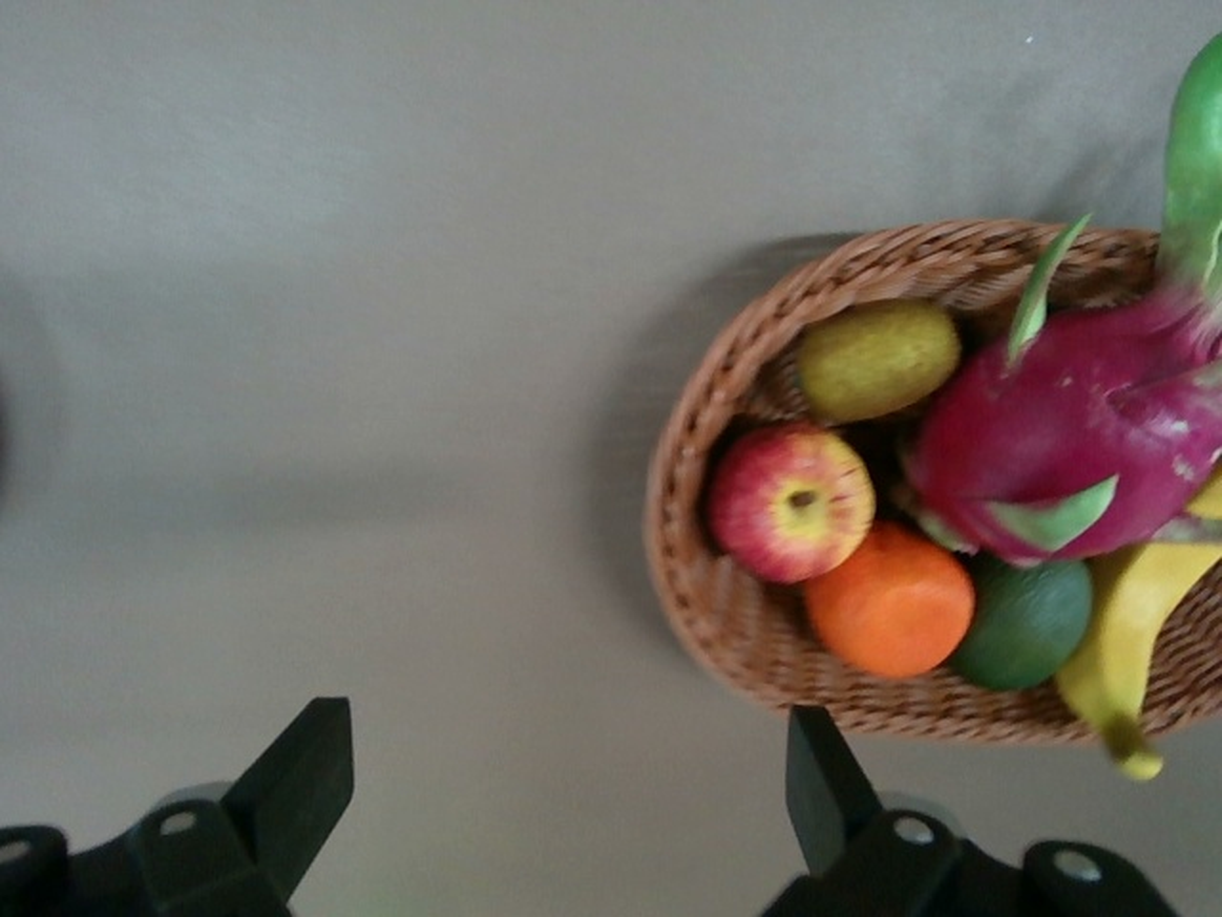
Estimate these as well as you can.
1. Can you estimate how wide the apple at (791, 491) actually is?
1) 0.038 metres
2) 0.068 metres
2
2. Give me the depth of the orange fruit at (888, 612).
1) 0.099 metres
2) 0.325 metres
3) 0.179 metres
2
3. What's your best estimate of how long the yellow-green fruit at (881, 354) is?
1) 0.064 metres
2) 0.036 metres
1
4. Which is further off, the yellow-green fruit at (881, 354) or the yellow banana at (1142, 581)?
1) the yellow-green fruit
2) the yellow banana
2
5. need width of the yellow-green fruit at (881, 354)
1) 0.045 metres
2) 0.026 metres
1
